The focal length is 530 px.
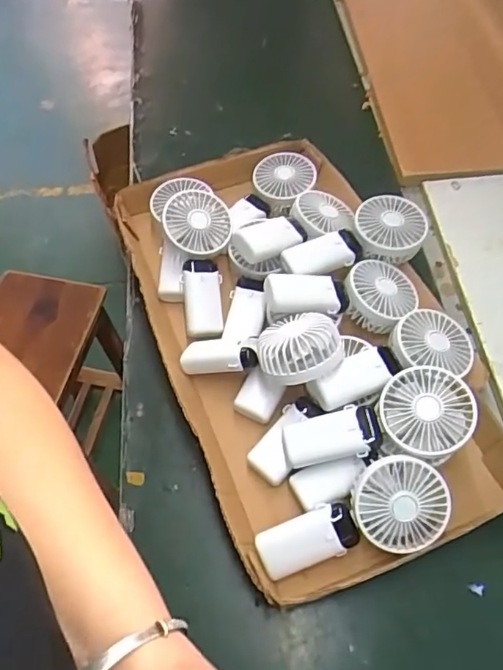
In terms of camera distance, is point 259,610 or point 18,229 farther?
point 18,229

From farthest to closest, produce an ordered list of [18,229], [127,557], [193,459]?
1. [18,229]
2. [193,459]
3. [127,557]

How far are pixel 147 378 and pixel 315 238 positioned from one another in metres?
0.27

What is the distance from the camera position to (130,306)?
674 millimetres

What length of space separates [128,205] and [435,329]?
44.7 cm

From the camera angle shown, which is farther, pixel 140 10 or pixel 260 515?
pixel 140 10

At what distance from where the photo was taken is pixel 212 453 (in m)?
0.54

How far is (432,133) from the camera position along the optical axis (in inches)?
57.55

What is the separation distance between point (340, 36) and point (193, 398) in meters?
0.70

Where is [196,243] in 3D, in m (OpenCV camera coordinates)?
(-0.069, -0.115, 0.664)

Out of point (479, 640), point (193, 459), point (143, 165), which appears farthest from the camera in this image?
point (143, 165)

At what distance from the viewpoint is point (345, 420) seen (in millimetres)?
528

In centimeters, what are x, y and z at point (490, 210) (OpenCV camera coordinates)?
(33.2, -17.4, 74.0)

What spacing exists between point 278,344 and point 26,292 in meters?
0.66

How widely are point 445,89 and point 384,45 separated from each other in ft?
0.71

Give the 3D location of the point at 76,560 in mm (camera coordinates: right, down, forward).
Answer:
(-85, 109, 258)

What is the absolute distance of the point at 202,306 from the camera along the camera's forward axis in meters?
0.65

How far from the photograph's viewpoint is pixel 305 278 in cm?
60.4

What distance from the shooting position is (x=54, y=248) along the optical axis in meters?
1.71

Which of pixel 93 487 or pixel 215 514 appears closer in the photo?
pixel 93 487

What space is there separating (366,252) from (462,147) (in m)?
1.06

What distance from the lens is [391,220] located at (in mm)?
651

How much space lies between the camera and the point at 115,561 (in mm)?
274
